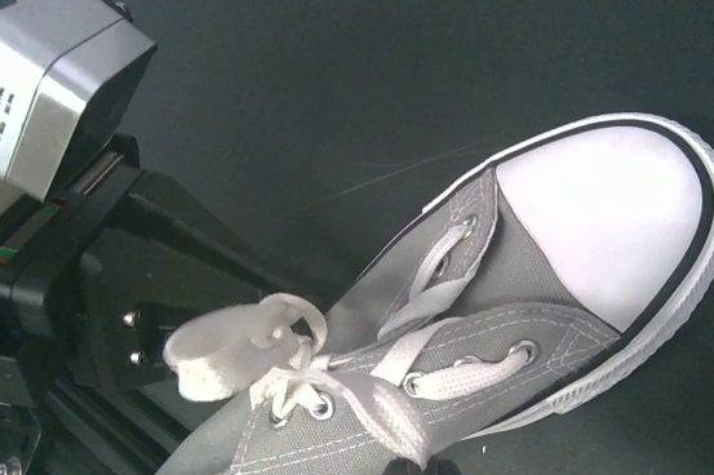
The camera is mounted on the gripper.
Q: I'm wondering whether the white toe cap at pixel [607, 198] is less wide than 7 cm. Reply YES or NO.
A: YES
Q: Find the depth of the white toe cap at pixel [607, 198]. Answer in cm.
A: about 15.1 cm
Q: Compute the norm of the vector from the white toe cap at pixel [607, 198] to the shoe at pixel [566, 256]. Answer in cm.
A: about 2.1 cm
